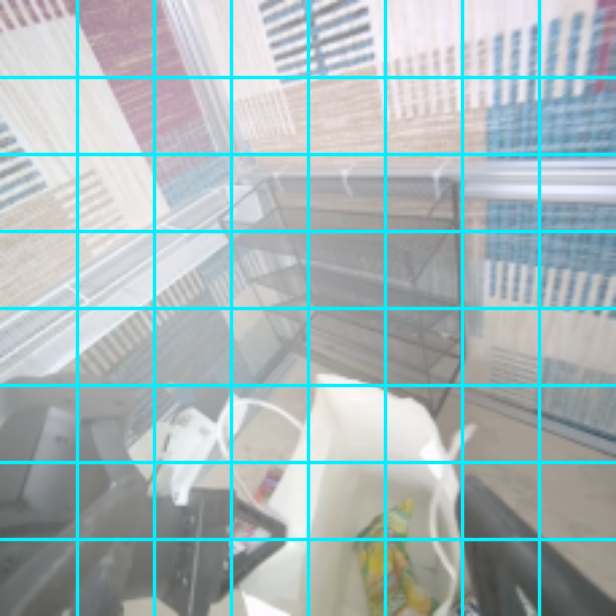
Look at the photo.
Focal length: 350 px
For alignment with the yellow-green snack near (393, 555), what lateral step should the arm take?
Right: 11.5 centimeters.
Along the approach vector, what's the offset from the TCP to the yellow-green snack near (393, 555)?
17.9 centimeters.
